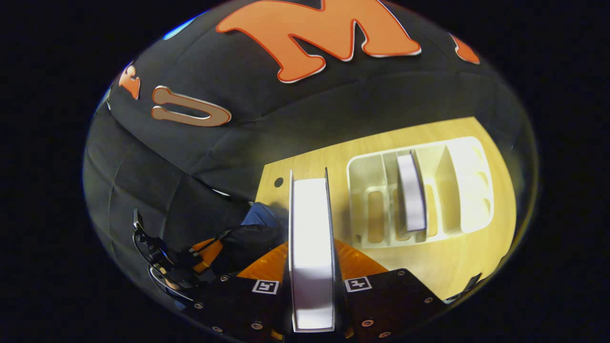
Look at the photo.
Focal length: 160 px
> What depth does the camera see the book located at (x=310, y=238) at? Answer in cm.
Around 11.9 centimetres.
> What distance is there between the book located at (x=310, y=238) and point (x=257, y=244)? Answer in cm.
Around 32.2 centimetres.
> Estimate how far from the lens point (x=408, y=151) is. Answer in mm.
Around 279 millimetres.
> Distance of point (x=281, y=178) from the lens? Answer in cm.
Around 71.8 centimetres.
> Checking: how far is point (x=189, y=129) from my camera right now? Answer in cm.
Around 41.2 centimetres.
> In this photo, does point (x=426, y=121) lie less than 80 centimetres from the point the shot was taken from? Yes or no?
Yes.
